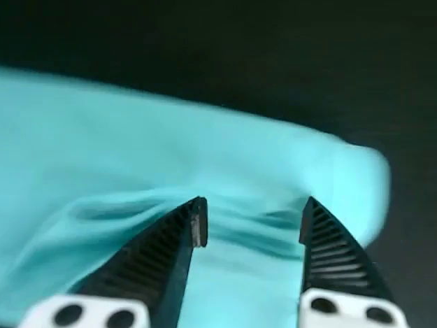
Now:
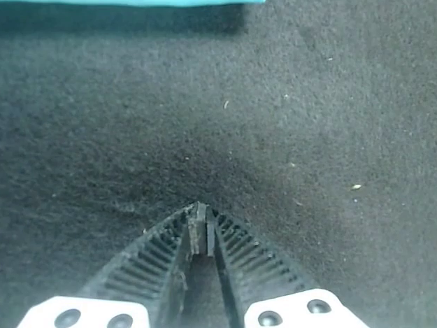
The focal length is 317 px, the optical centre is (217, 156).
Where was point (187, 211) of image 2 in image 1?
on the gripper
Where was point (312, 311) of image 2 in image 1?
on the gripper
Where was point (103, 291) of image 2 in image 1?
on the gripper
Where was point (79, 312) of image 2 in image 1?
on the gripper
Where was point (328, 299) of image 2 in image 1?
on the gripper
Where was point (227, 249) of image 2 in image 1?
on the gripper
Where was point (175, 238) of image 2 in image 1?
on the gripper
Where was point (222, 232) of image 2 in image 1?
on the gripper
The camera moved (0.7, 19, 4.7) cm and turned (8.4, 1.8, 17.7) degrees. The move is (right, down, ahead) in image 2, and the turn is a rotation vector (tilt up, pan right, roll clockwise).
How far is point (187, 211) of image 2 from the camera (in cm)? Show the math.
Same point in image 1: it moves with the camera, so can't triangulate
Depth ~ 12.1 cm
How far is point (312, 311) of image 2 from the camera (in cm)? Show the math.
Same point in image 1: it moves with the camera, so can't triangulate
Depth ~ 7.6 cm
